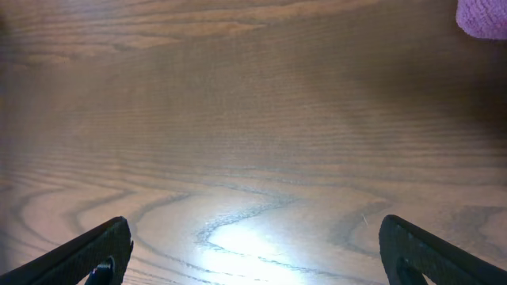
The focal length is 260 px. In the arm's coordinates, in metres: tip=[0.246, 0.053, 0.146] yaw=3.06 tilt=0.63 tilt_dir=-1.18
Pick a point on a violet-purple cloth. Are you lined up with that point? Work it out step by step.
Violet-purple cloth: pixel (481, 15)
Spot straight below the gripper: (304, 197)
Error right in the picture ≈ 0.139 m
Error up in the picture ≈ 0.143 m
Picture right, in the arm's axes = (cos(yaw), sin(yaw)) = (cos(3.06), sin(3.06)) = (-0.997, 0.082)
Picture up, in the arm's axes = (-sin(yaw), cos(yaw)) = (-0.082, -0.997)
Move = error right × picture right + error up × picture up = 0.139 × (-0.997, 0.082) + 0.143 × (-0.082, -0.997) = (-0.150, -0.131) m
Goal = tip + move = (0.246, 0.053) + (-0.150, -0.131) = (0.096, -0.078) m
Distance to move = √((-0.150)² + (-0.131)²) = 0.199 m
Lined up (within 0.02 m)? 0.199 ≥ 0.02, so no
